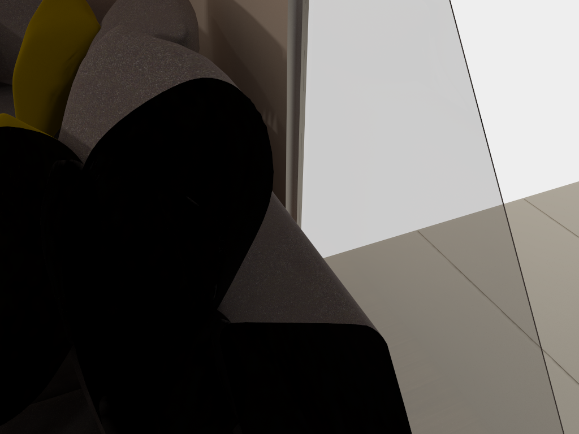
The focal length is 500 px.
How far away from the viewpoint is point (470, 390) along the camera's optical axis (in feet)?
3.57

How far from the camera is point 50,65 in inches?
61.9

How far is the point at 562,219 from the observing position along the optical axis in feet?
7.80

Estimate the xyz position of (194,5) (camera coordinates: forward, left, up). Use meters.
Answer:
(2.24, 0.43, 0.94)

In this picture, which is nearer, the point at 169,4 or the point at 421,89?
the point at 421,89

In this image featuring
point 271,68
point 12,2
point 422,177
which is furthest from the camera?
point 12,2

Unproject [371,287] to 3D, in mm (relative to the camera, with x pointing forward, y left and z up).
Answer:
(1399, -229, -198)

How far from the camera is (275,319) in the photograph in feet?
2.86

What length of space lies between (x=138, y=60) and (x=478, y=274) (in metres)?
0.77

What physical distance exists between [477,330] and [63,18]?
150 centimetres

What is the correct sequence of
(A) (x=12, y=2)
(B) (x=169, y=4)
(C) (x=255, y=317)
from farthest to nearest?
1. (A) (x=12, y=2)
2. (B) (x=169, y=4)
3. (C) (x=255, y=317)

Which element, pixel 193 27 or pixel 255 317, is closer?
pixel 255 317

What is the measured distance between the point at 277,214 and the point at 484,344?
1.66ft

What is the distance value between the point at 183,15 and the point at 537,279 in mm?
1682

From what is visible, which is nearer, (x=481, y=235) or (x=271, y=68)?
(x=481, y=235)

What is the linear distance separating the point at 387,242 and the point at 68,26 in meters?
1.17

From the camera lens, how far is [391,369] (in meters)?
0.88

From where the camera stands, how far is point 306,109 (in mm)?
1513

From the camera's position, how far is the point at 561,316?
1.89 m

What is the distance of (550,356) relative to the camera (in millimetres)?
1742

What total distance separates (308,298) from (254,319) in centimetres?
11

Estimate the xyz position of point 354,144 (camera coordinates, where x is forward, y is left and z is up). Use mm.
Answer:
(1291, -168, 187)

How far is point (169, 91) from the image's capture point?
4.04 feet
